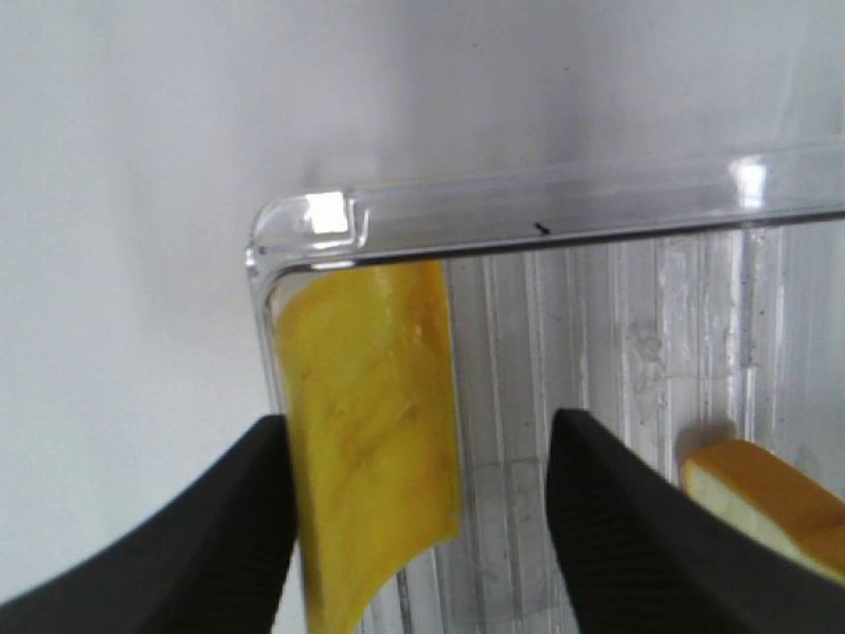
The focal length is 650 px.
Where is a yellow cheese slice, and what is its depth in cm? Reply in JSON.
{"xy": [362, 337], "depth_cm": 15.8}
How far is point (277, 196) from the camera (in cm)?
16.5
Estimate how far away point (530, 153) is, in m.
0.165
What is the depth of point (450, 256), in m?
0.170
